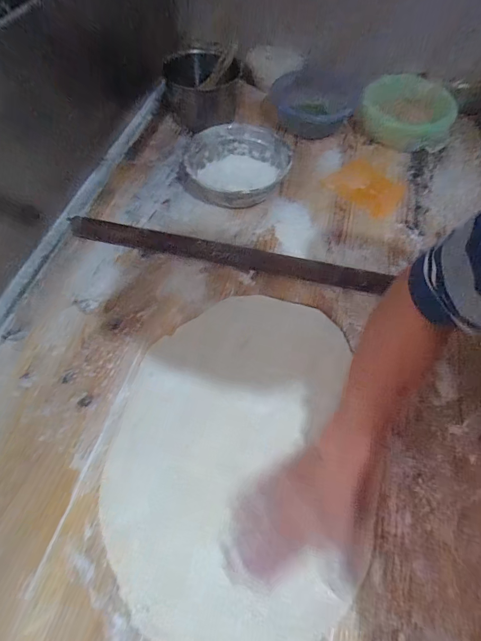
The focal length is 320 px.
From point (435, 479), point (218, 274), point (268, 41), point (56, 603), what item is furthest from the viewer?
point (268, 41)

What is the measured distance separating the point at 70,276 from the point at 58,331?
105mm

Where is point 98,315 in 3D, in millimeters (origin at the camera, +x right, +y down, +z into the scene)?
(-221, -8, 491)

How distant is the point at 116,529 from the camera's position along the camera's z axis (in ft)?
1.145

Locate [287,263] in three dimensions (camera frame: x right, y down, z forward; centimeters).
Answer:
(7.7, -9.5, 51.9)

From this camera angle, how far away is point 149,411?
41.5cm

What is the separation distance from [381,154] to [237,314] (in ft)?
1.721

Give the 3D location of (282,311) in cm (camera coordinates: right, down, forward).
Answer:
(6.6, -1.5, 49.4)

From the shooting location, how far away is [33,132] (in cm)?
60.3

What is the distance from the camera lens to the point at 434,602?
34.0 centimetres

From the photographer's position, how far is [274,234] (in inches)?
23.04

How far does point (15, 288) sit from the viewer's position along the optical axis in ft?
1.680

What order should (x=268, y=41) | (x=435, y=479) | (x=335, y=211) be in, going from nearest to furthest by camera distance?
(x=435, y=479) → (x=335, y=211) → (x=268, y=41)

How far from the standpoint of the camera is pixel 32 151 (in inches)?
24.19

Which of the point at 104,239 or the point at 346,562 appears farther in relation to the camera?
the point at 104,239

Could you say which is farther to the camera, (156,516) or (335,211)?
(335,211)

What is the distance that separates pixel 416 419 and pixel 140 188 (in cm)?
63.3

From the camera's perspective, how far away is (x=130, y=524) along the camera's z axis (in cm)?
34.8

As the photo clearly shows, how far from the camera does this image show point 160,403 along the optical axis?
0.420 metres

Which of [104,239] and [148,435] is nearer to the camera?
[148,435]

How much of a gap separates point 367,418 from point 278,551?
17.3 cm

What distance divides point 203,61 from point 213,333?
0.644 m

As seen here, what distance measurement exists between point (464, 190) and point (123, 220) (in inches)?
27.06
